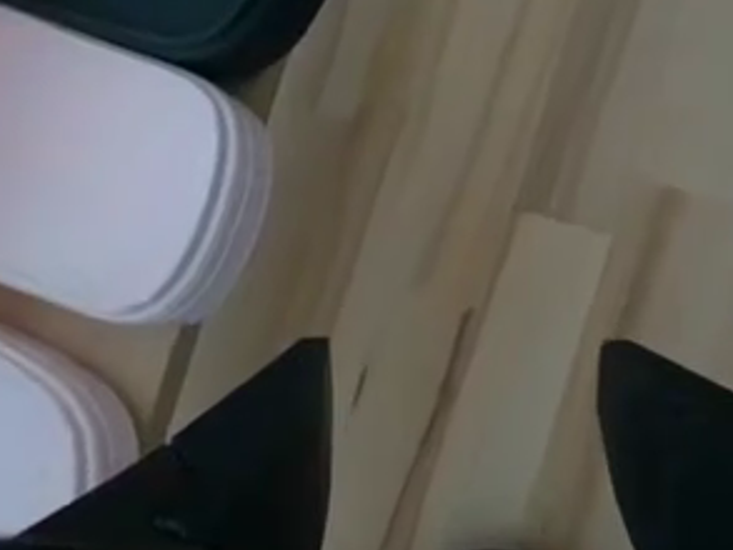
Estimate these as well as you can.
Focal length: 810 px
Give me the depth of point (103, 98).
23.7 centimetres
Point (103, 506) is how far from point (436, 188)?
32.4 centimetres
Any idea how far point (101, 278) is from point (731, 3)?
27.5 centimetres
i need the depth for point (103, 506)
6.4 centimetres
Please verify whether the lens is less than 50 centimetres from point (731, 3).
Yes
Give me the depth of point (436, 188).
37.9 centimetres
